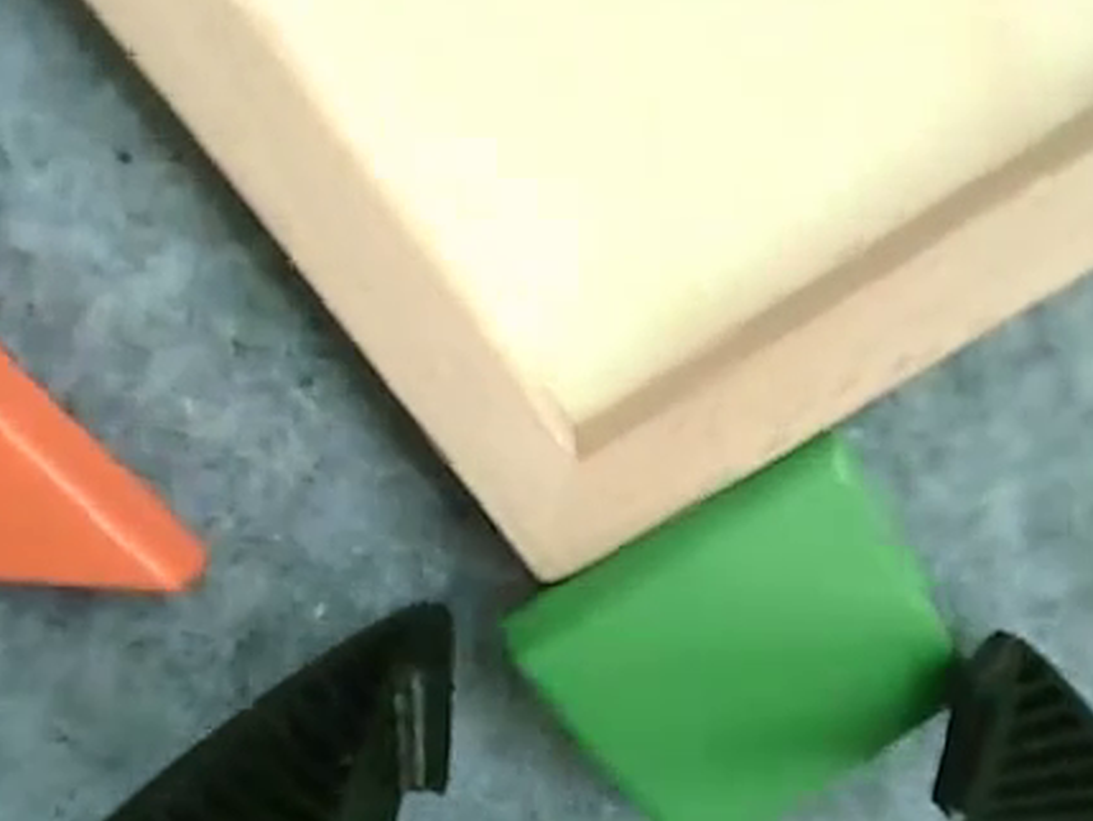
Compared with panning right, does panning the camera left carry more or less chance of the green square at pixel 747,651 blocking the middle of the view? Answer: Less
Would turning the camera left reduce the error in centring the green square at pixel 747,651? Answer: No
